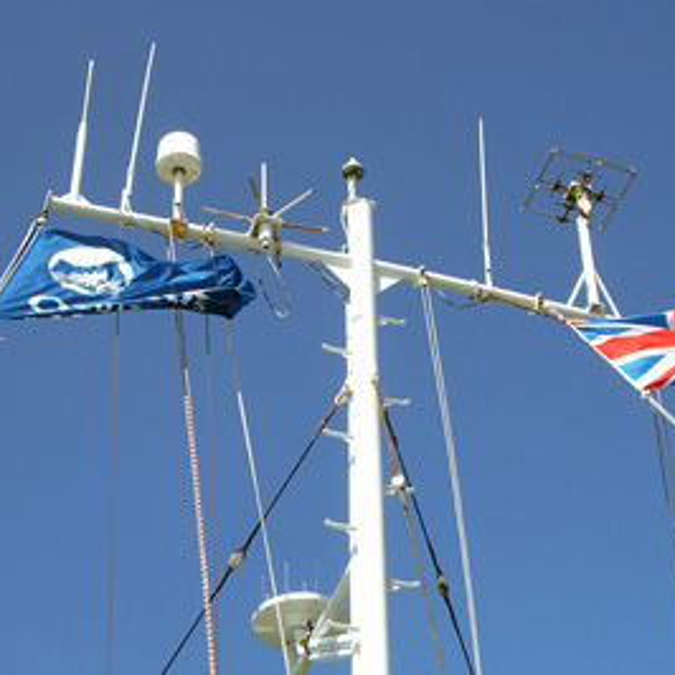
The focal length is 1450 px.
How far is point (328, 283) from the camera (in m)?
8.826
